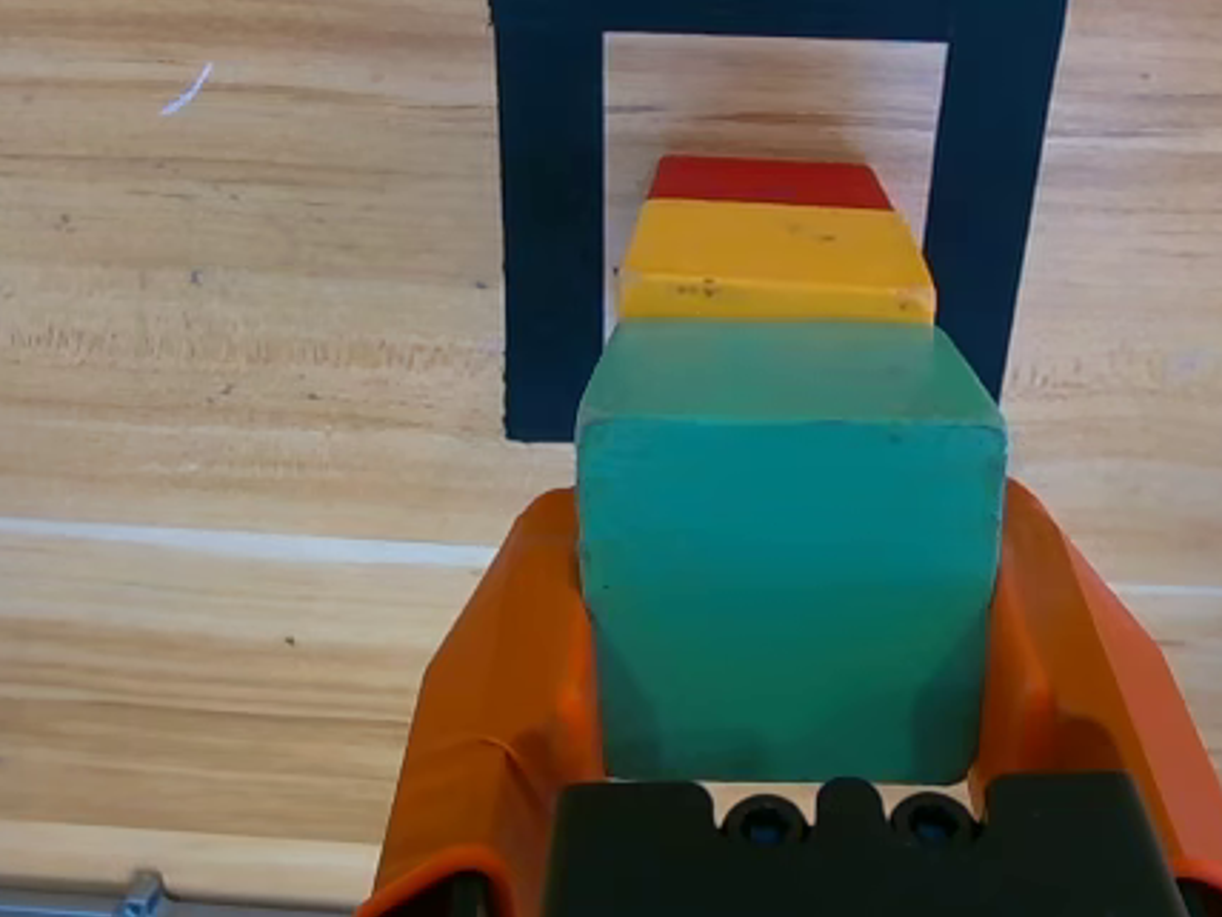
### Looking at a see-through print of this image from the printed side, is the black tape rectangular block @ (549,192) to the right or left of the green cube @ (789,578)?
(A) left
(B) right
(A) left

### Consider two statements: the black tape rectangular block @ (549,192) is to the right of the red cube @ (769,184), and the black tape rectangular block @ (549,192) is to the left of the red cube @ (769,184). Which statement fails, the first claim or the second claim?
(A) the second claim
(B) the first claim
(B) the first claim

